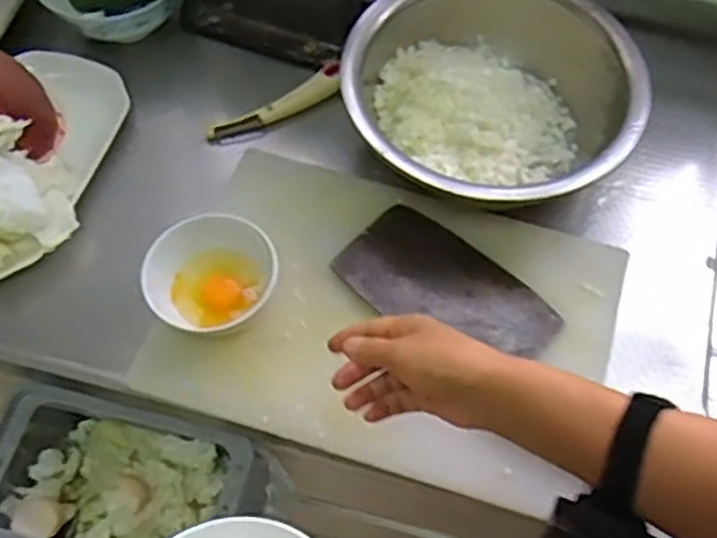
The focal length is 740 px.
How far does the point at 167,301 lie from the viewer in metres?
0.69

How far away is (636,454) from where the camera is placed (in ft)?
1.37

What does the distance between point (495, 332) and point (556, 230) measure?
14.1 cm

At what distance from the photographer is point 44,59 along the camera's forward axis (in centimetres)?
89.5

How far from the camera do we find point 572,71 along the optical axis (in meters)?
0.82

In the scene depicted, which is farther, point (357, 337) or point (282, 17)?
point (282, 17)

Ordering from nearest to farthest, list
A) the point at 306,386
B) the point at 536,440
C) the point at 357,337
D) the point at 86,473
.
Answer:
the point at 536,440 → the point at 357,337 → the point at 306,386 → the point at 86,473

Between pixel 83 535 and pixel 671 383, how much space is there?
622 millimetres

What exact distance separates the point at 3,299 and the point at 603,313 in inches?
23.75

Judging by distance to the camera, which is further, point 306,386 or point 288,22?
point 288,22

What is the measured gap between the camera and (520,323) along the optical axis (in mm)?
687

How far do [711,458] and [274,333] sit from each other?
1.363 feet

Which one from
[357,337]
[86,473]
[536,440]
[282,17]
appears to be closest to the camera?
[536,440]

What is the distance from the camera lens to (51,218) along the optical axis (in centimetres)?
77.8

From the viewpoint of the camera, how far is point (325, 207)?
0.76m

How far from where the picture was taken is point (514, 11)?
2.744 feet

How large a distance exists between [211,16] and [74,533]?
0.63 meters

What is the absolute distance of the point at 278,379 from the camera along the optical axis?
2.239 feet

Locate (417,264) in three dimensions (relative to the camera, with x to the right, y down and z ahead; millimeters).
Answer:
(60, -4, 752)

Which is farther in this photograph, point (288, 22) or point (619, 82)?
point (288, 22)

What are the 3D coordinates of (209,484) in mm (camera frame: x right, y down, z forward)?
(-158, 232, 805)

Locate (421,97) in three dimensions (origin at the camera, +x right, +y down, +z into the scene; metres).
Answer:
(0.067, -0.178, 0.788)

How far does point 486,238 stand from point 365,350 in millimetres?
275
